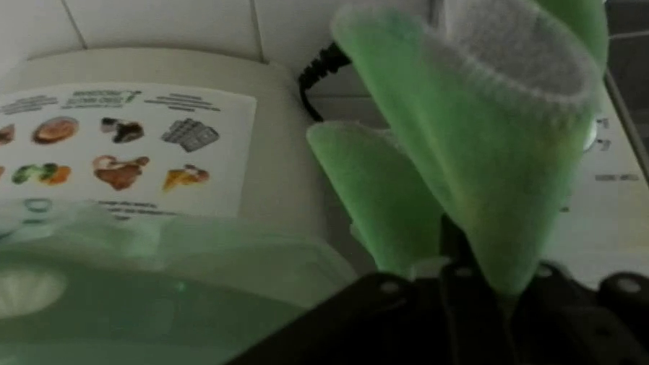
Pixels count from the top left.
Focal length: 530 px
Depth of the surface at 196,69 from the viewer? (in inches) 13.3 inches
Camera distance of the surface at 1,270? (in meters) 0.217 meters
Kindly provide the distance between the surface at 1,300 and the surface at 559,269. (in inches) 7.9 inches
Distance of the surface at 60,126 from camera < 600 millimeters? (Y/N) Y
